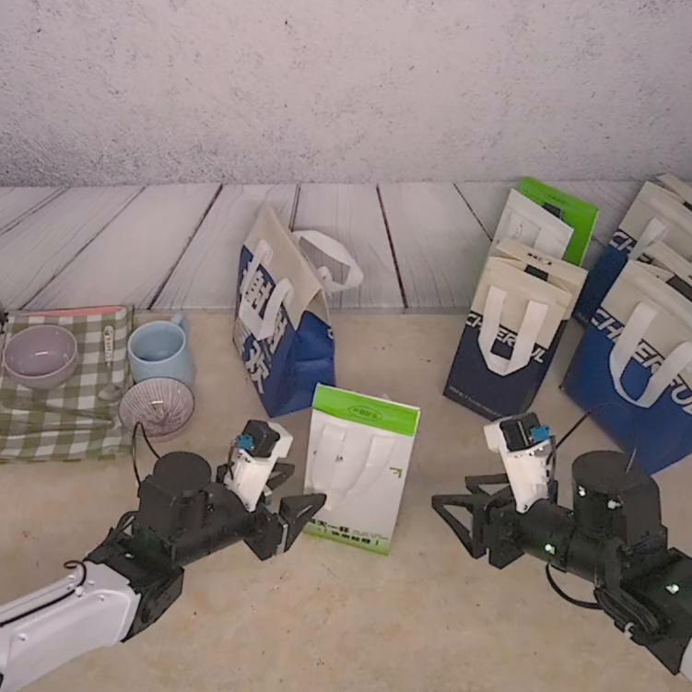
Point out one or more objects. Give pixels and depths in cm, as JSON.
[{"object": "back right blue bag", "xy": [653, 369], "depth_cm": 94.6}, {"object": "navy beige bag", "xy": [526, 290], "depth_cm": 91.1}, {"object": "blue beige takeout bag", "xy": [668, 212], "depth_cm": 101.1}, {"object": "purple bowl", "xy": [35, 357], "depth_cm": 113.4}, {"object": "back left blue bag", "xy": [287, 280], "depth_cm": 96.8}, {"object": "green checkered cloth", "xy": [78, 419], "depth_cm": 108.7}]
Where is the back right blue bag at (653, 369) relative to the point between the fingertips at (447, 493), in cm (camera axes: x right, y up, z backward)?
32.0, 13.6, -16.9
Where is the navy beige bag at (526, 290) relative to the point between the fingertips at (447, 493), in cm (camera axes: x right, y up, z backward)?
13.5, 24.0, -13.4
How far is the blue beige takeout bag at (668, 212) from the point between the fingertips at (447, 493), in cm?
57.3
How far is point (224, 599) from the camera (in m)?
0.91
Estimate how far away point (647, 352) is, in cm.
95.4
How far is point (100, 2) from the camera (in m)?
0.88
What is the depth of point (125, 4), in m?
0.88
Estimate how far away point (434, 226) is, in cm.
113.9
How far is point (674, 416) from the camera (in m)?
0.92
